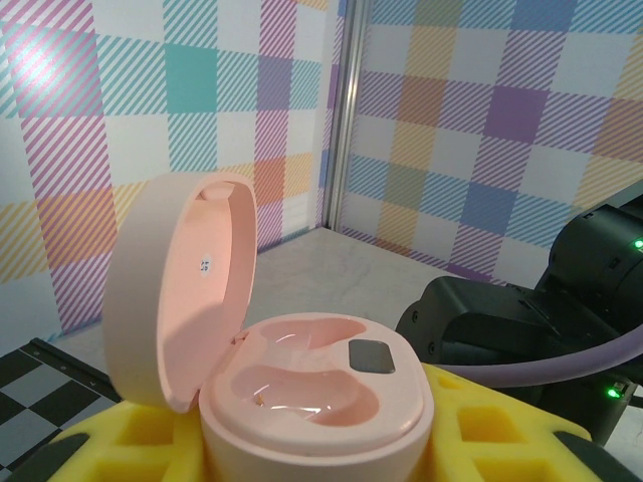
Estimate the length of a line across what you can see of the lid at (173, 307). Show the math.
Real size ≈ 3.7 cm
Edge pixels: (152, 405), (203, 172)
Size in the image = √((203 - 152)² + (405 - 172)²) = 239 px
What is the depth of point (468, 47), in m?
0.705
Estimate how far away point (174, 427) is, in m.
0.062
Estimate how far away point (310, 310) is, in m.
0.589
